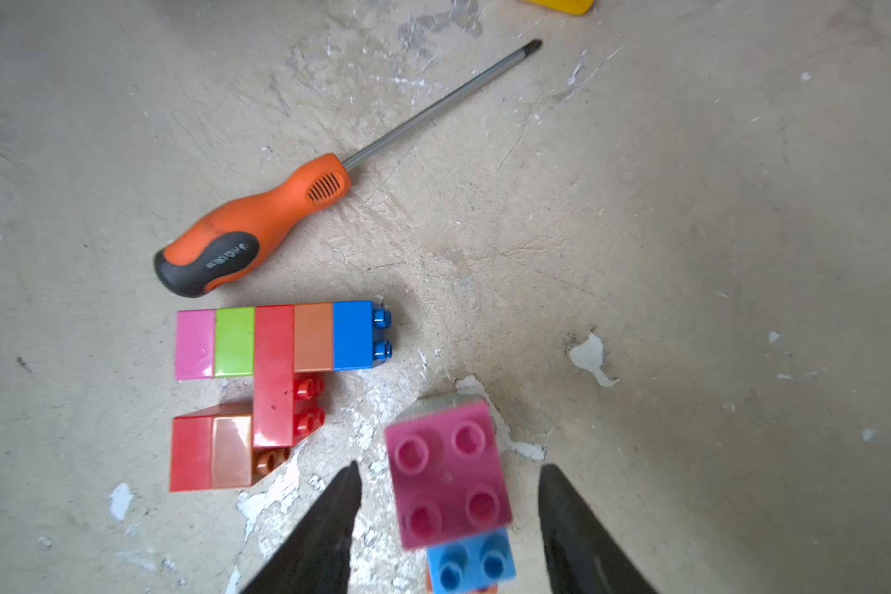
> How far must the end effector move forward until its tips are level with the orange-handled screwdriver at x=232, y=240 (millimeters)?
100
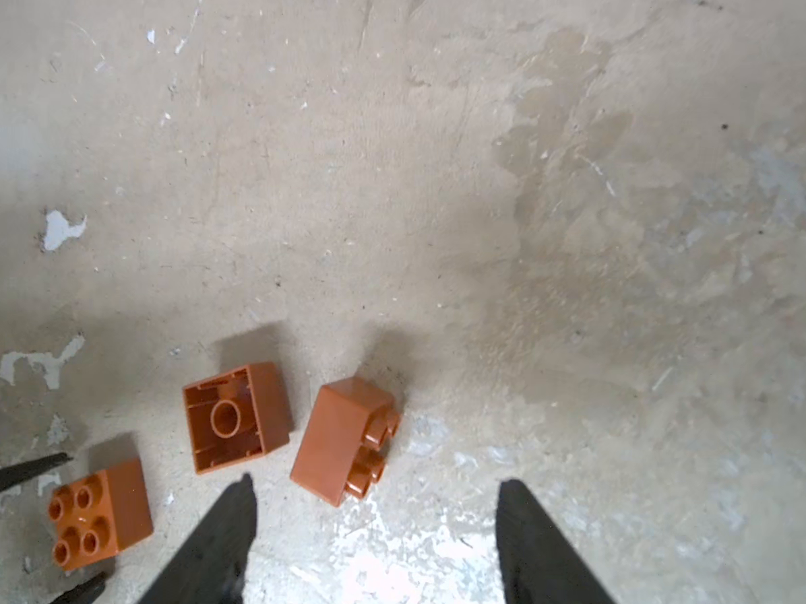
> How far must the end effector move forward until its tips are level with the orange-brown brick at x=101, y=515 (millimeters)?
61
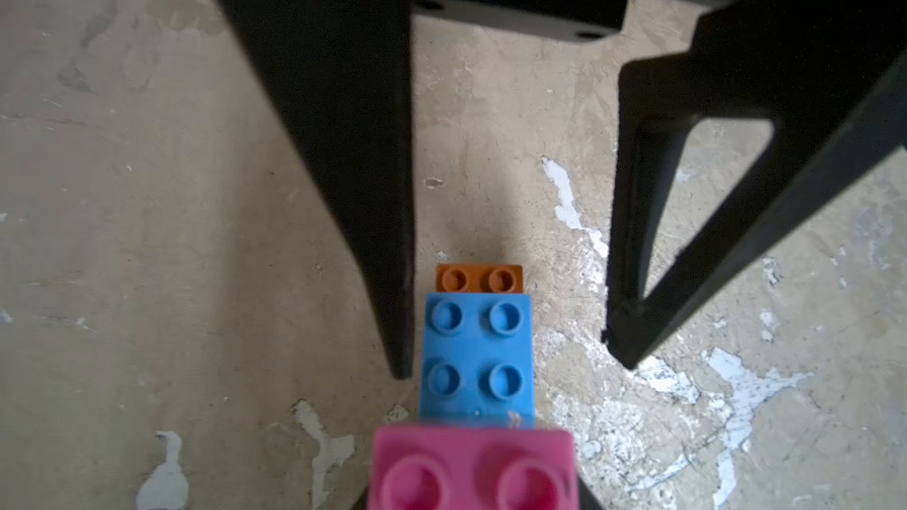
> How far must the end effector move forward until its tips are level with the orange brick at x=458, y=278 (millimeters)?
44
